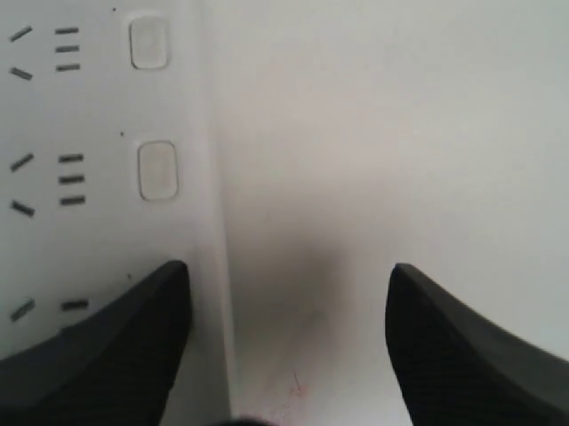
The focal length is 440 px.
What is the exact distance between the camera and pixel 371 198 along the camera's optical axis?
16.2cm

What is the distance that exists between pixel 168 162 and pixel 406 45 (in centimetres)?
10.4

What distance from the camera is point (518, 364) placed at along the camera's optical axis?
0.227 feet

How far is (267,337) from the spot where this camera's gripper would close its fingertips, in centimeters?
3.5

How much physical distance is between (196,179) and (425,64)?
102 mm

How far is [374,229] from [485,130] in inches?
2.30

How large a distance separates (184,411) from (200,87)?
0.10 metres

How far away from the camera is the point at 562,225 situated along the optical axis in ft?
0.54

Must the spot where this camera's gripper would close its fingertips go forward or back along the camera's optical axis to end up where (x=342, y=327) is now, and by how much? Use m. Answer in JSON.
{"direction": "forward", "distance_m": 0.033}

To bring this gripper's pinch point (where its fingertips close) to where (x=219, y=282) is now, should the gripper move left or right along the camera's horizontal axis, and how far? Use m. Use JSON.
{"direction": "left", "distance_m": 0.021}

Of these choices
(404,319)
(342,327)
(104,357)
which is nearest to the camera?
(104,357)

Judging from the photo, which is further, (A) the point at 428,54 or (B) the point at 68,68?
(A) the point at 428,54

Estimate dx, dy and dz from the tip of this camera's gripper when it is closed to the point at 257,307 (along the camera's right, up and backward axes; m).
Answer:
(-0.011, -0.006, -0.032)

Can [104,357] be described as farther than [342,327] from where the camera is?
No

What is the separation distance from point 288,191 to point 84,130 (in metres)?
0.07

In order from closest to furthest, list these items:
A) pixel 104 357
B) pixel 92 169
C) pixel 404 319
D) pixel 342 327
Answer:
pixel 104 357, pixel 404 319, pixel 92 169, pixel 342 327

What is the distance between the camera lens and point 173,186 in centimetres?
13.1

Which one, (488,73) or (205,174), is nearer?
(205,174)

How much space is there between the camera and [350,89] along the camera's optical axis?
16.8 centimetres

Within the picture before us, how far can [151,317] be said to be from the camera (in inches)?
3.60

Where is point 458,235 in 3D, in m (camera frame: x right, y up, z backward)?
(0.064, -0.015, -0.162)

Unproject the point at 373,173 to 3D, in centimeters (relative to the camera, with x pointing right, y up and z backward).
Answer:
(3.4, 0.8, -16.3)

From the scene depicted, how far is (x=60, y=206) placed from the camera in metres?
0.13

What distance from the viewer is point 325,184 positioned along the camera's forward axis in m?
0.16

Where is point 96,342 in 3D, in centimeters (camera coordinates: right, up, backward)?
(-3.2, -2.5, -7.5)

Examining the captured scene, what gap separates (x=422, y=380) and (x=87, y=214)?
0.10 metres

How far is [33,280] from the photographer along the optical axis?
123 millimetres
